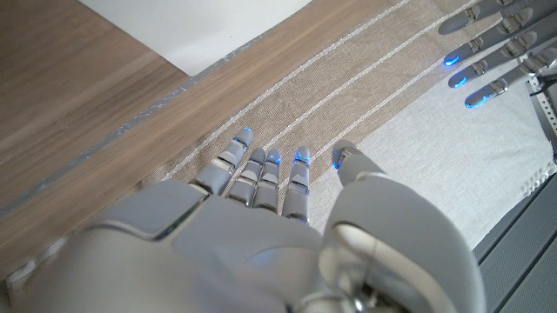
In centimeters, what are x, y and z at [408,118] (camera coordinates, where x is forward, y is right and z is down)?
(63.5, 41.4, -13.5)

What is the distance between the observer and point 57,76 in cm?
13.1

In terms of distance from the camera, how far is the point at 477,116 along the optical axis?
0.687 meters

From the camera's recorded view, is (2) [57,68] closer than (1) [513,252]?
Yes

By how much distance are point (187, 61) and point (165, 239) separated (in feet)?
0.662

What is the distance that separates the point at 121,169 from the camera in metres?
0.342

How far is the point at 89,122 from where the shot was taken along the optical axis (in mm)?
187

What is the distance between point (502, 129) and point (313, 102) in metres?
0.727

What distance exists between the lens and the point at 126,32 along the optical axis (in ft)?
0.446

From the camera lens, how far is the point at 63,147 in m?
0.195

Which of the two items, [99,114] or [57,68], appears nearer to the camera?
[57,68]

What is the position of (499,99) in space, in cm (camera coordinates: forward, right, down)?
(70.3, 78.5, -21.3)

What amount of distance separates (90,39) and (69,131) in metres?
0.105

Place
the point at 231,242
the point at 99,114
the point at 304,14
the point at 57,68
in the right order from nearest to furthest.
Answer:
the point at 231,242 < the point at 57,68 < the point at 99,114 < the point at 304,14

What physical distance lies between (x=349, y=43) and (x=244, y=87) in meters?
0.385

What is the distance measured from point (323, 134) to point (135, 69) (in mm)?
481

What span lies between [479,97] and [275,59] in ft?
1.022

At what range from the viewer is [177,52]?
0.607 ft

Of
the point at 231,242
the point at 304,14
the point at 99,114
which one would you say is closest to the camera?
the point at 231,242

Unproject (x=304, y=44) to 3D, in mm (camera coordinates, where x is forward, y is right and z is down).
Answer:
(422, 49, -238)

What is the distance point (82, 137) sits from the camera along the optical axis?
201 mm

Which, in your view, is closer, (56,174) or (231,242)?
(231,242)

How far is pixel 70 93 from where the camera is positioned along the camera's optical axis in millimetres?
149
